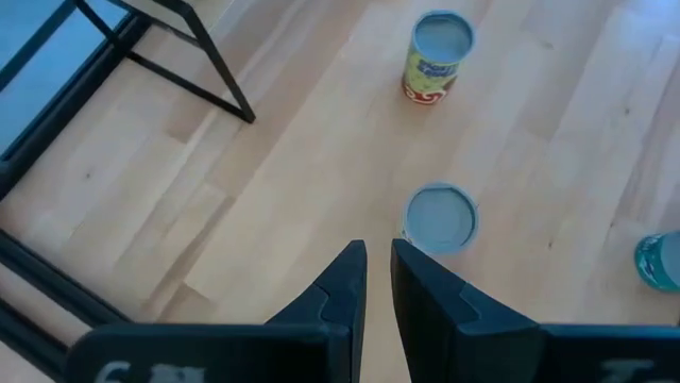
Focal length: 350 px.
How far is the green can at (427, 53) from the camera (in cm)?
35.7
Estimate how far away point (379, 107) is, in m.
0.421
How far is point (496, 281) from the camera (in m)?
0.366
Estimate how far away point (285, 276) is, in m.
0.372
